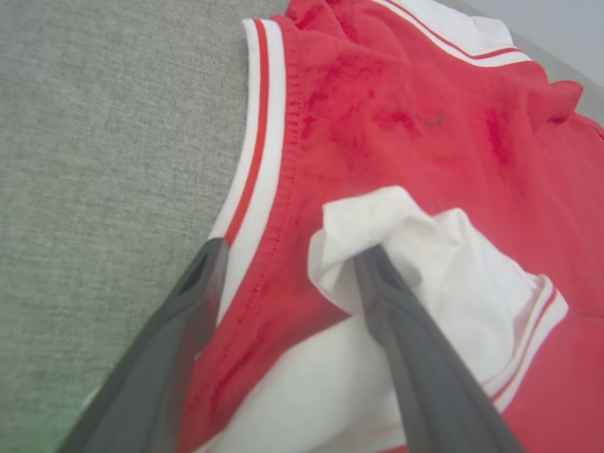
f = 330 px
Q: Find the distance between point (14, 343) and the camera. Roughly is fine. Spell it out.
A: Eight centimetres
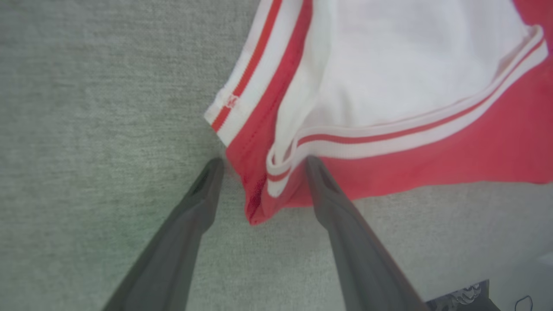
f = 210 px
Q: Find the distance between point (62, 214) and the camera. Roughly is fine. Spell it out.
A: Eight centimetres
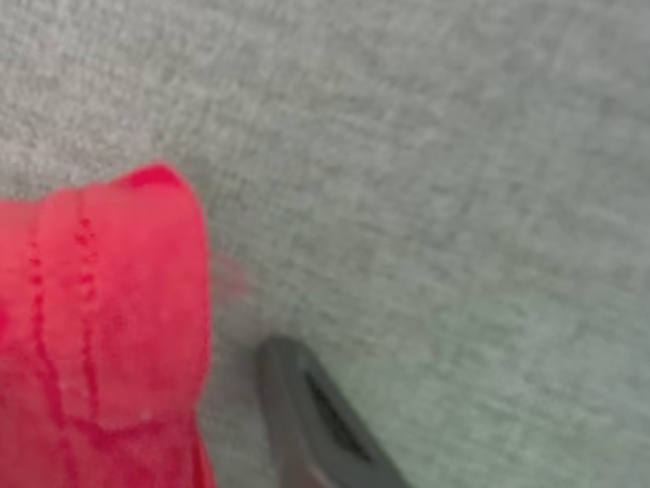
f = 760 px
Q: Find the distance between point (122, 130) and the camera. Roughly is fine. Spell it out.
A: Nine centimetres
